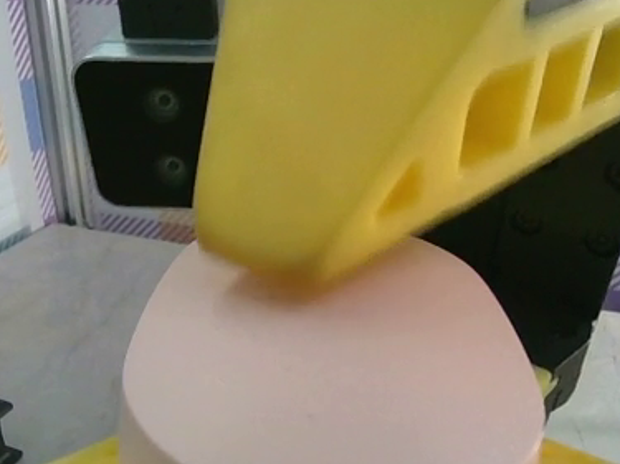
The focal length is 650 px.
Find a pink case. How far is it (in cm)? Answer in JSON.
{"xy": [331, 428], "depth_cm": 5.3}
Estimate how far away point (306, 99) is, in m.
0.07
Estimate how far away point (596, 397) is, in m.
0.49
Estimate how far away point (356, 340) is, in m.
0.06
